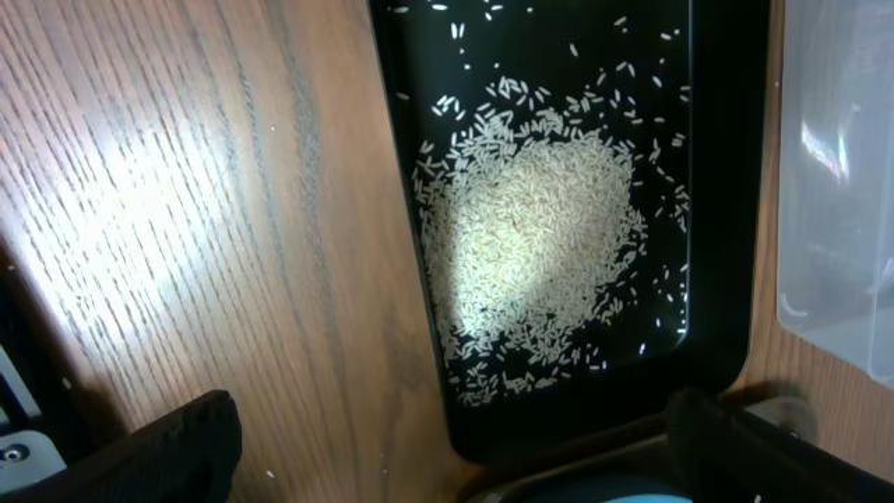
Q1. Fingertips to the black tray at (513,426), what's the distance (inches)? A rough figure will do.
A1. That's about 8in.

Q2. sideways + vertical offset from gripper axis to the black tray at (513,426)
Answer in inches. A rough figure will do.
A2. Go 2in to the right and 6in down.

